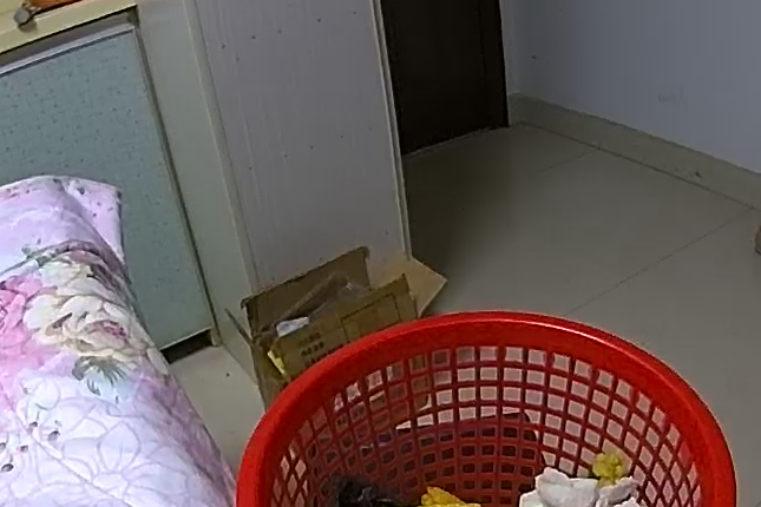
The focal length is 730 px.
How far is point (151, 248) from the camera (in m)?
1.395
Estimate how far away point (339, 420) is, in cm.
36.0
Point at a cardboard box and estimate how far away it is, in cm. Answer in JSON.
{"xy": [340, 297], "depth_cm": 123.0}
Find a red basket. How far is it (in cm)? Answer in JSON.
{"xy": [471, 403], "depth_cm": 38.2}
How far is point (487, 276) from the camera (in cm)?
163.3
